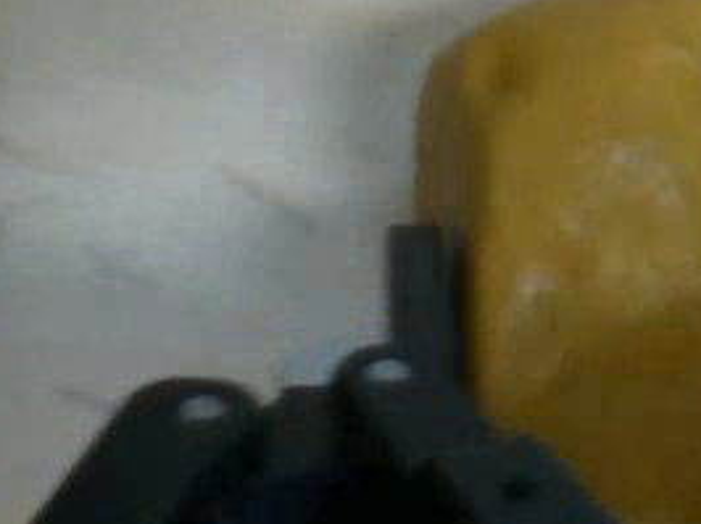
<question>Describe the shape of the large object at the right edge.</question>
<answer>Blocky with rounded corners</answer>
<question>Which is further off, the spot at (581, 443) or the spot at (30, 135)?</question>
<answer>spot at (30, 135)</answer>
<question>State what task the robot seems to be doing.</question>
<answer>The gripper seems to be reaching for or pushing an object on a pale surface.</answer>
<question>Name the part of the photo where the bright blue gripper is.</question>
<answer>The gripper is black; it's at the bottom.</answer>
